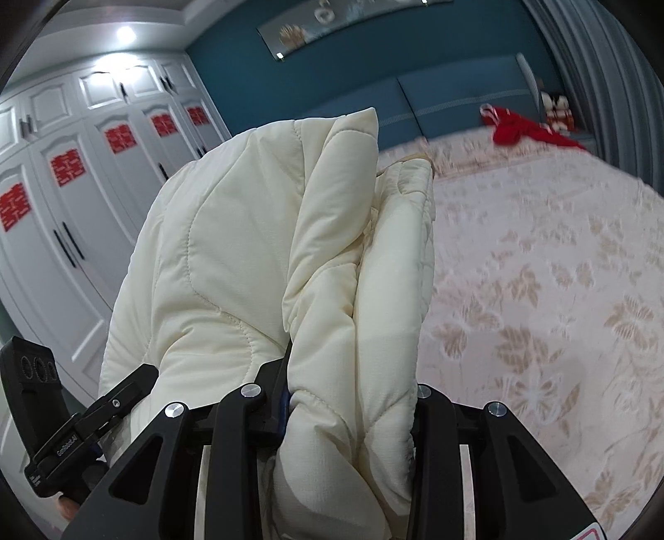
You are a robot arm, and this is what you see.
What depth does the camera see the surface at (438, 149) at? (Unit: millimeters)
1147
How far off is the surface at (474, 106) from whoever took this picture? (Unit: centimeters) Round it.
115
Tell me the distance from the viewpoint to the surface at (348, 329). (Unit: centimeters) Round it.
9
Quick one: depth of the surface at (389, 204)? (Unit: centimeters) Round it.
11
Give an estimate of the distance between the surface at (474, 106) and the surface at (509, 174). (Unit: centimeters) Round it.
69
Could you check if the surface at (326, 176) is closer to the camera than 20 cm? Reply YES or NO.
YES
